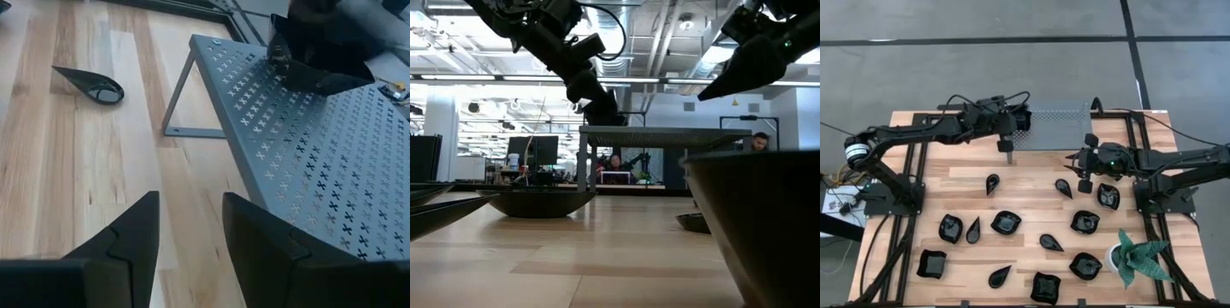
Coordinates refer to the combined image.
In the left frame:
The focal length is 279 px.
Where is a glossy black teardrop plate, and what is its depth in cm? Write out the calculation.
Pixel: (90, 85)
Endpoints: (55, 66), (121, 99)
Size in the image = √((121 − 55)² + (99 − 66)²) = 74 px
Physical size ≈ 9.6 cm
Depth = focal length × physical size / size in the image = 279 × 9.6 / 74 = 36.2 cm
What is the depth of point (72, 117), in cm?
34.9
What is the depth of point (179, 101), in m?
0.43
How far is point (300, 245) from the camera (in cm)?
6.5
